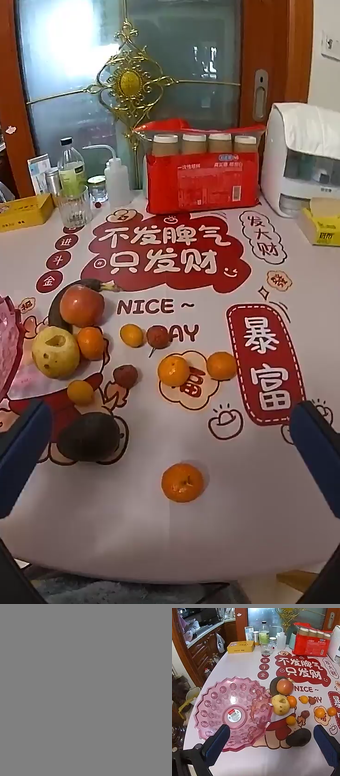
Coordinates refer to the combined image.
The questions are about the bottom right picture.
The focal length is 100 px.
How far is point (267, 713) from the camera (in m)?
0.302
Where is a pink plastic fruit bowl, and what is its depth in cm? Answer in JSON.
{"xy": [234, 712], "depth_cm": 35.9}
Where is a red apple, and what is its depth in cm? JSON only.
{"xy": [285, 686], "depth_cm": 38.0}
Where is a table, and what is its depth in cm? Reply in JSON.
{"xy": [255, 762], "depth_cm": 26.3}
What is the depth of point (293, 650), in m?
0.626
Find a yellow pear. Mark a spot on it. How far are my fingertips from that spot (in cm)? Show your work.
Where the fingertips would meet: at (270, 723), depth ≈ 13.1 cm
Yellow pear: at (281, 704), depth ≈ 32.4 cm
Ahead = object depth − fingertip depth = 32.4 − 13.1 = 19.3 cm
Right of the fingertips ≈ 3.5 cm
Down from the fingertips ≈ -0.9 cm
Straight-line distance = √(ahead² + right² + down²) = √(19.3² + 3.5² + (-0.9)²) = 19.6 cm
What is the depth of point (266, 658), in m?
0.576
